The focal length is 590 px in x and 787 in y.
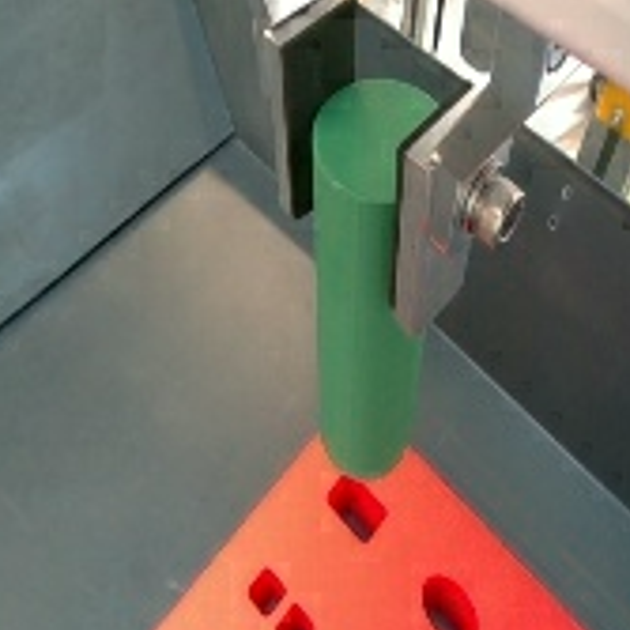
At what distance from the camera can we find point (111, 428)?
46.5 cm

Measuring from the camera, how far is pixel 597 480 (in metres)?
0.439

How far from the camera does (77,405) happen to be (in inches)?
18.63

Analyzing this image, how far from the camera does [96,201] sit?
0.545 metres

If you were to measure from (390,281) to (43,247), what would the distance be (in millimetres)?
455

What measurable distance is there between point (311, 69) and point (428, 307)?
0.049 m

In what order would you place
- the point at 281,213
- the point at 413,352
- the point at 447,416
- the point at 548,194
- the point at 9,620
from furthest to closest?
the point at 281,213 > the point at 447,416 > the point at 9,620 > the point at 548,194 > the point at 413,352

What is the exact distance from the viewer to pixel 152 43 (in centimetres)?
56.6

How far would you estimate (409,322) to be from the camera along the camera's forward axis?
0.141 metres

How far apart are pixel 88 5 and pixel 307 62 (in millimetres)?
474

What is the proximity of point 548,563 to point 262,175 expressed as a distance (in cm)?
37.1

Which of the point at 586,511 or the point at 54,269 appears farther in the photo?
the point at 54,269

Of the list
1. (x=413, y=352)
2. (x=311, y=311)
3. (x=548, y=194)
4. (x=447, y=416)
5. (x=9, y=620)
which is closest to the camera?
(x=413, y=352)

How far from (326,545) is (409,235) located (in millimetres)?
273

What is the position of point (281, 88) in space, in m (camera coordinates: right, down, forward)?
(-0.008, -0.038, 0.135)

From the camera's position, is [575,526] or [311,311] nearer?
[575,526]

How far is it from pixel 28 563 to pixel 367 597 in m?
0.242

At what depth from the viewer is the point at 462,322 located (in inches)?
18.84

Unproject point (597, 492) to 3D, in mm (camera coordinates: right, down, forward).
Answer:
(217, 102, 435)

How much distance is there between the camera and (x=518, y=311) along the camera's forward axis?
0.424m

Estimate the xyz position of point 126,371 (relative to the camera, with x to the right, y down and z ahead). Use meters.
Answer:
(-0.154, 0.035, 0.488)

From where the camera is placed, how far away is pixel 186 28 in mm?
579

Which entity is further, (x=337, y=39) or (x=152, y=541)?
(x=152, y=541)
